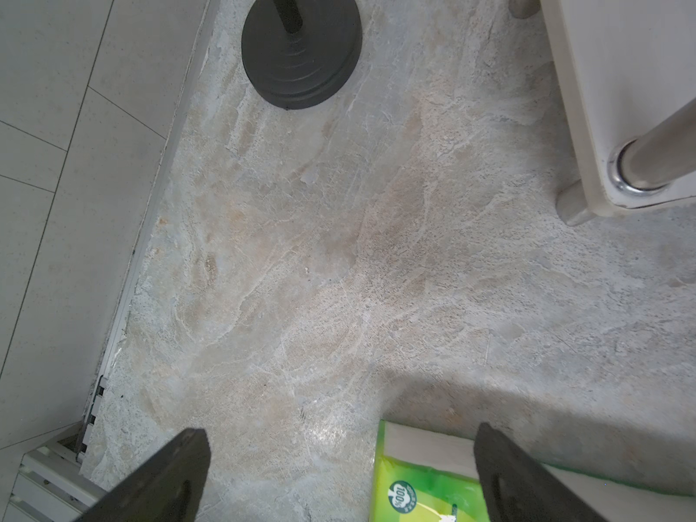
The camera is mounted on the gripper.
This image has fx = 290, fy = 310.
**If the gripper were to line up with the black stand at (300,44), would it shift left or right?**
left

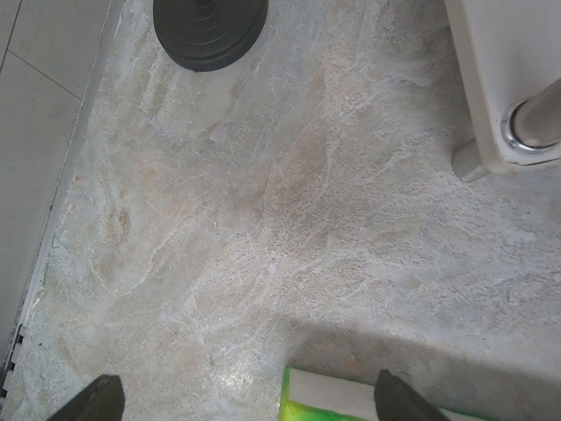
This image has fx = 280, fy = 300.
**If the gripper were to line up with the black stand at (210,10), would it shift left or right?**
left

